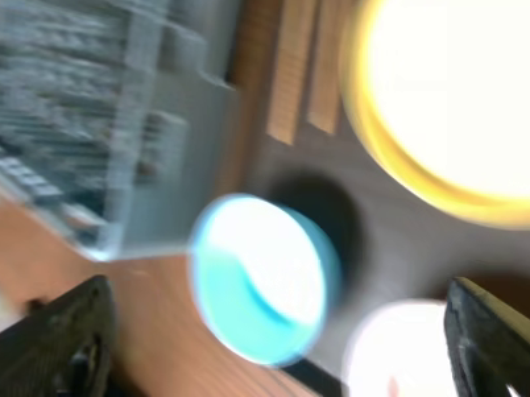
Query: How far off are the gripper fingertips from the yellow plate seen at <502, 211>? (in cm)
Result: approximately 20.7 centimeters
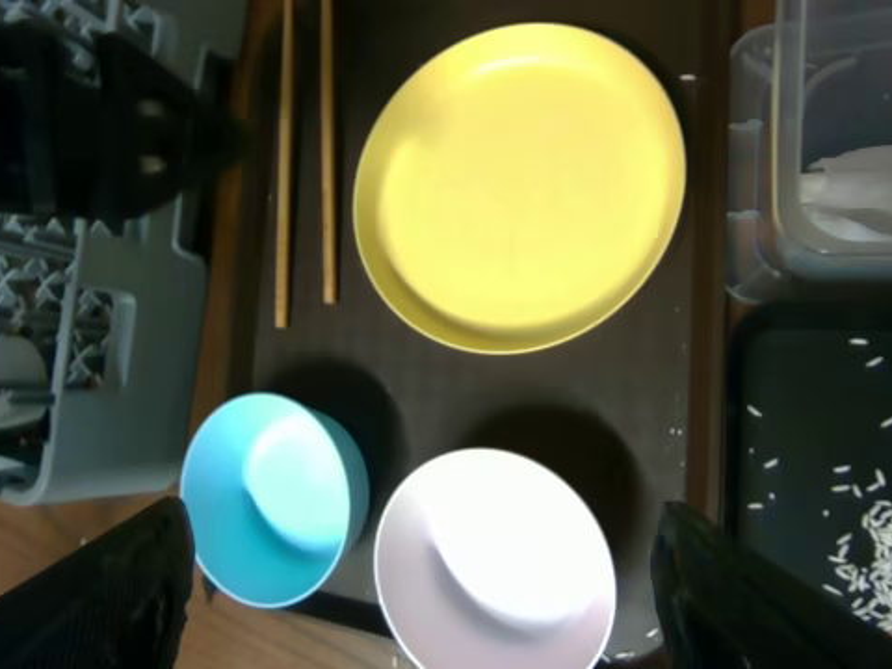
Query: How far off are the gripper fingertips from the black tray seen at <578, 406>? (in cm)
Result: approximately 24.6 centimeters
